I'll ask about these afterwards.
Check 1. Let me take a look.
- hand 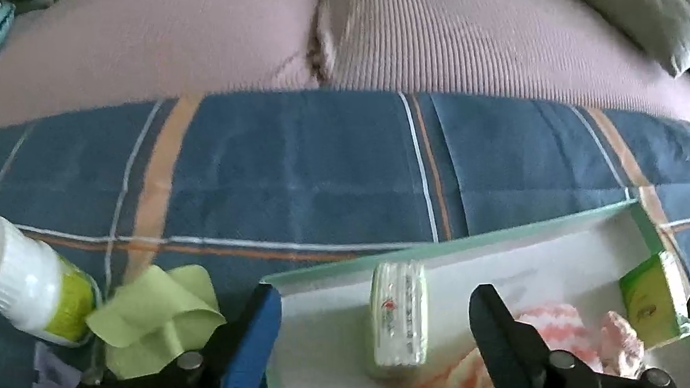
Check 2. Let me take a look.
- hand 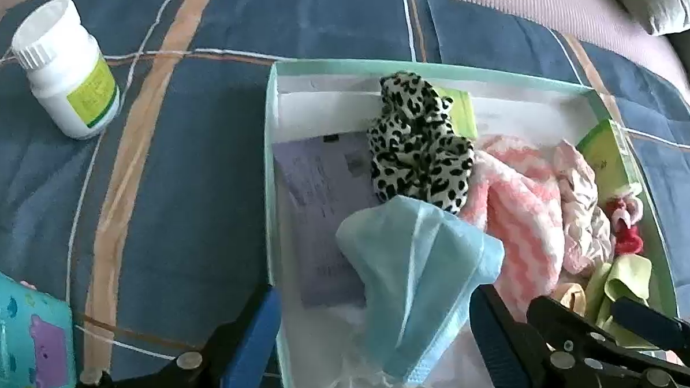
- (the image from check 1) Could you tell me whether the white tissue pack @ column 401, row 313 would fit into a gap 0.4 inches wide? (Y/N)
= N.
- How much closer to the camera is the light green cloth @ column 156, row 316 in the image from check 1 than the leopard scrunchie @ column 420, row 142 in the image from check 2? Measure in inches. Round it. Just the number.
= 2
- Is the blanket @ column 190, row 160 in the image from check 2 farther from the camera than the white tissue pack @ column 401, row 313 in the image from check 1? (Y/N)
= Y.
